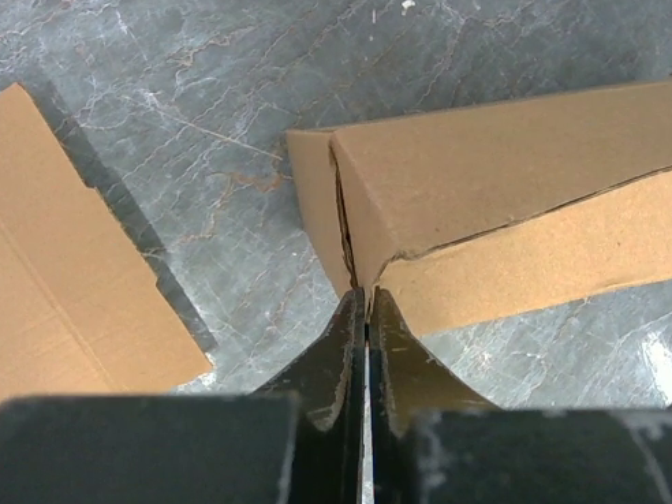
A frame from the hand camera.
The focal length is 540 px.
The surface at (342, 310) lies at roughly 126 millimeters from the camera.
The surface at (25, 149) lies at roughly 274 millimeters from the camera.
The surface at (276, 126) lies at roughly 316 millimeters from the camera.
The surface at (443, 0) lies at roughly 323 millimeters from the camera.
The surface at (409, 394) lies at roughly 79 millimeters from the camera.
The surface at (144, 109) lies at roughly 302 millimeters from the camera.
